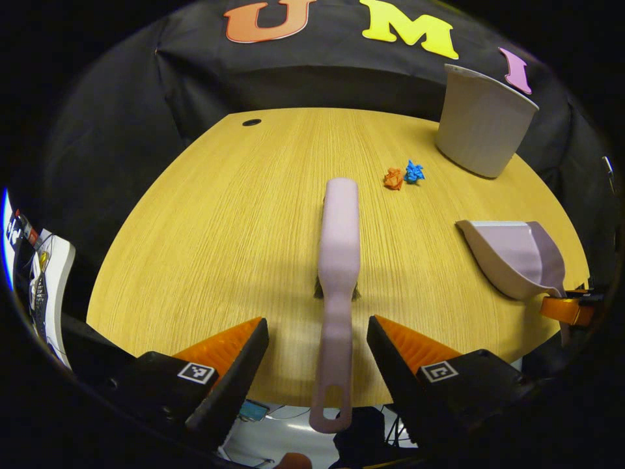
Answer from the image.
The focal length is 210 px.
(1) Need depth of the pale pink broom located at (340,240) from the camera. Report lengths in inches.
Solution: 6.4 in
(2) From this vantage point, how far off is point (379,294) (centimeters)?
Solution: 18.1 cm
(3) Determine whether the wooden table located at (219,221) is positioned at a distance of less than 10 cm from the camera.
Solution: no
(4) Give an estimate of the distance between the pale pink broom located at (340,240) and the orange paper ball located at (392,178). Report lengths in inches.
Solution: 6.7 in
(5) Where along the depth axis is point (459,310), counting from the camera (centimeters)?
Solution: 16.1 cm
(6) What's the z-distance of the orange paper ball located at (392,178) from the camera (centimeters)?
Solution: 27.0 cm
